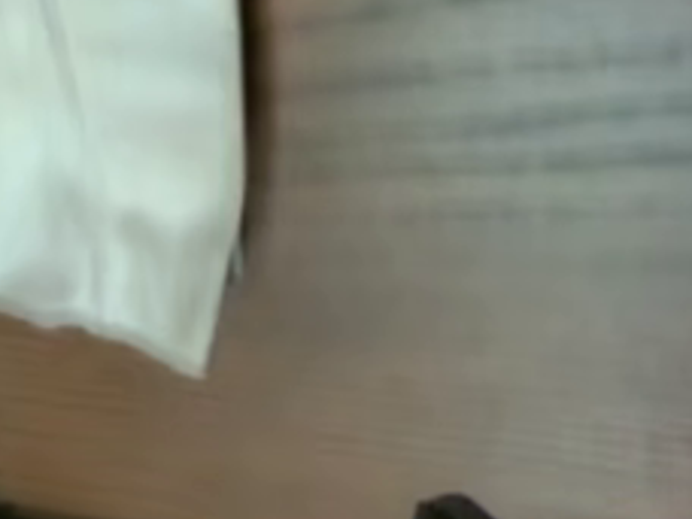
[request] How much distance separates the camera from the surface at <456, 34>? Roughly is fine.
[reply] Approximately 136 millimeters.
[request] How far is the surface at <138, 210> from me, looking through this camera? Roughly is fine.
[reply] Approximately 178 millimeters.
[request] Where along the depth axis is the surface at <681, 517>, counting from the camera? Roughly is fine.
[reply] Approximately 194 millimeters.
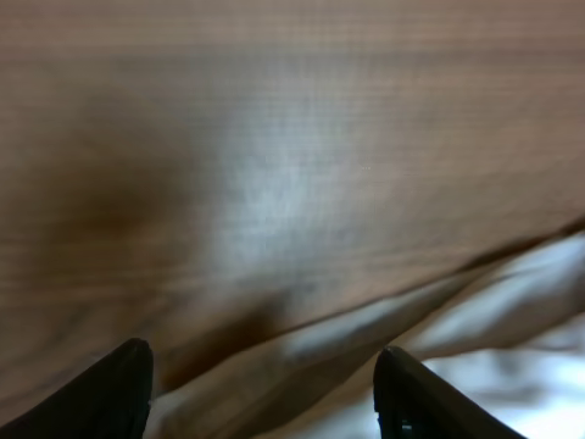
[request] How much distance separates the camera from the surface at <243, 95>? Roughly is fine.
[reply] Approximately 144 millimeters.
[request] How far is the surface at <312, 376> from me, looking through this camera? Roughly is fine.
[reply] Approximately 156 millimeters.
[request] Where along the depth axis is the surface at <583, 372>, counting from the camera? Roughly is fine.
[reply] Approximately 180 millimeters.
